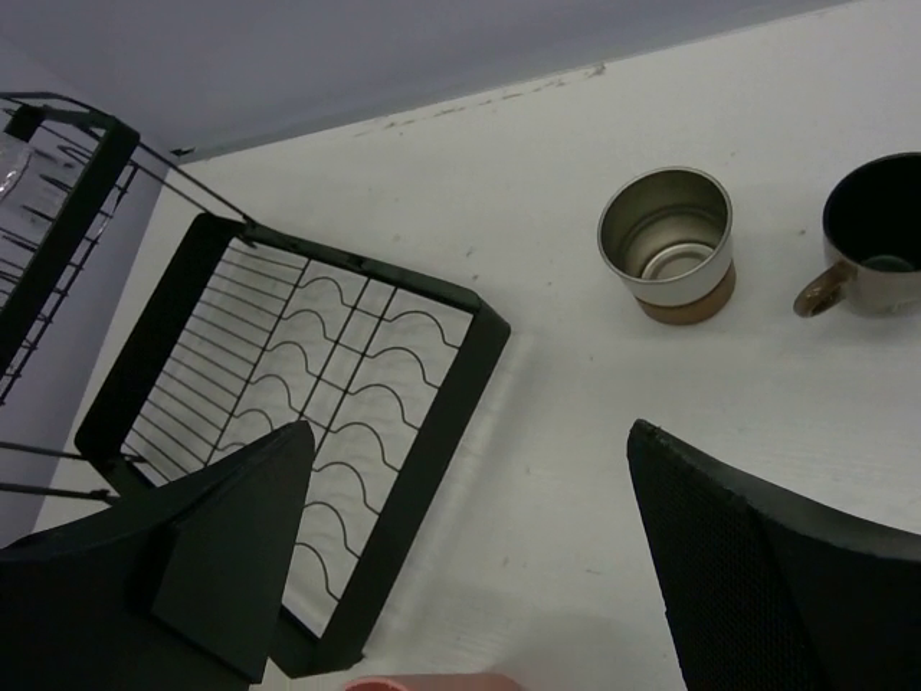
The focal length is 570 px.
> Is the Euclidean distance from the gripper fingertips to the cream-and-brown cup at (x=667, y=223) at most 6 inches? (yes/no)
no
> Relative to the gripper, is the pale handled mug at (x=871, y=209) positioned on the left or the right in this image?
right
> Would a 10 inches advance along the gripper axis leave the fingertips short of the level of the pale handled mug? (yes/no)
no
